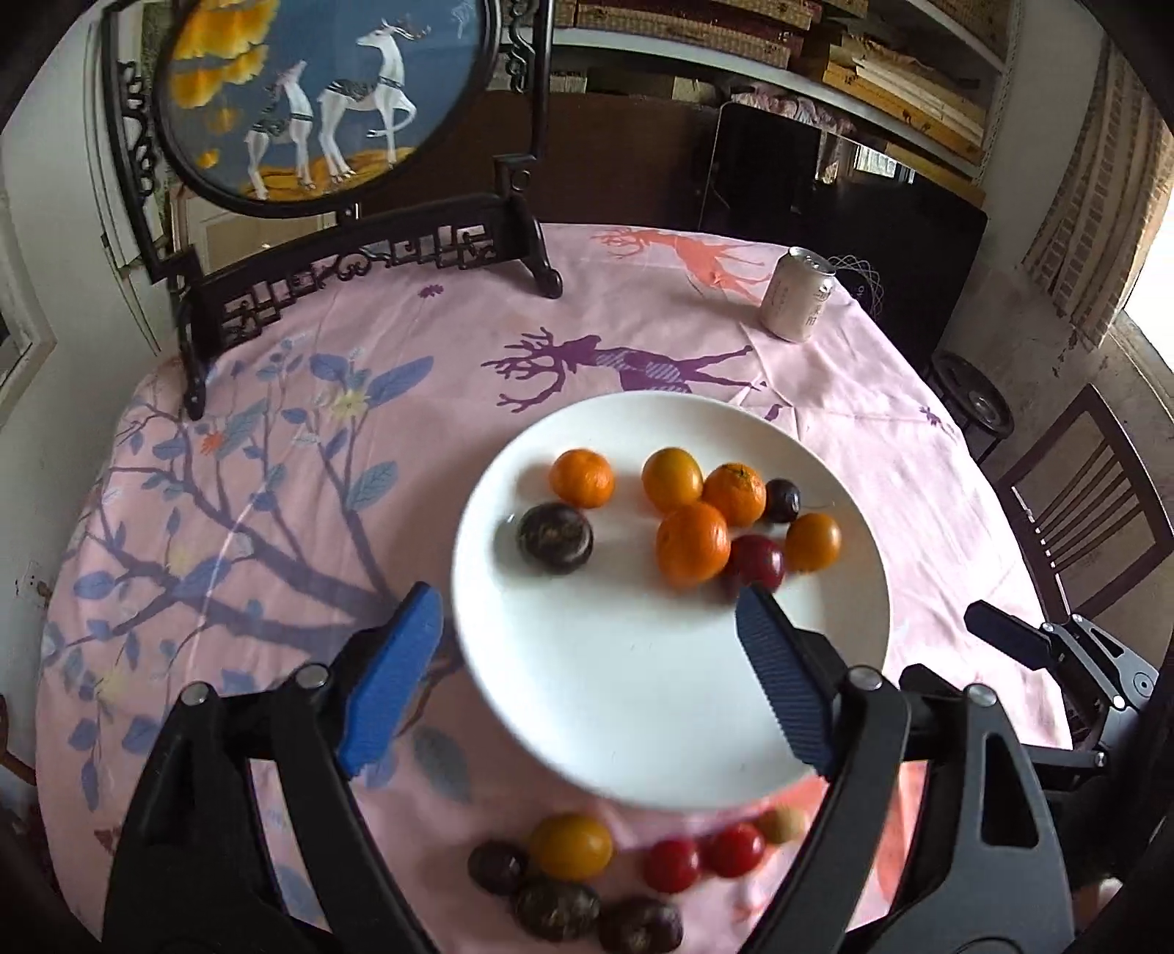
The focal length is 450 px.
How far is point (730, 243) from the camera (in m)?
0.57
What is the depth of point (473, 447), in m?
0.29
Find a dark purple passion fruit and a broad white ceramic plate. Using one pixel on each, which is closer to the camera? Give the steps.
Dark purple passion fruit: pixel (555, 535), depth ≈ 23.5 cm
Broad white ceramic plate: pixel (587, 704), depth ≈ 20.1 cm
Comparison: 20.1 < 23.5
Answer: broad white ceramic plate
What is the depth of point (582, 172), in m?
0.91
